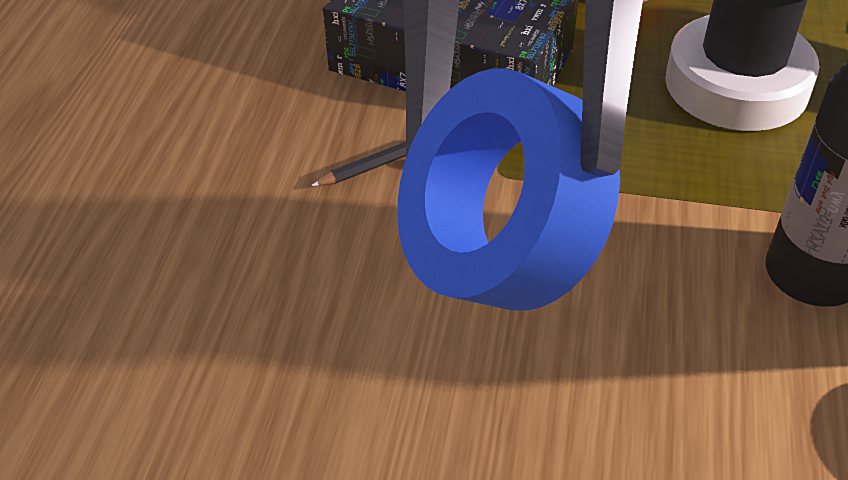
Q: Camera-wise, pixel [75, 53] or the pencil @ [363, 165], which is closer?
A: The pencil @ [363, 165], it seems.
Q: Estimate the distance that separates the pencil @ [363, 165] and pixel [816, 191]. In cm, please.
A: ~29.2 centimetres
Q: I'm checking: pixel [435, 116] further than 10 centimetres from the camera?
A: Yep
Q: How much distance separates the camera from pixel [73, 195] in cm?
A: I'd say 68.3 centimetres.
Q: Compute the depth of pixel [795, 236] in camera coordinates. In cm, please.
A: Depth: 58.9 centimetres.
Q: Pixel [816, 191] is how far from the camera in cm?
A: Looks like 55.9 centimetres.
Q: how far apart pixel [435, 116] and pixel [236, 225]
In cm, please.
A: 44.4 centimetres or so.
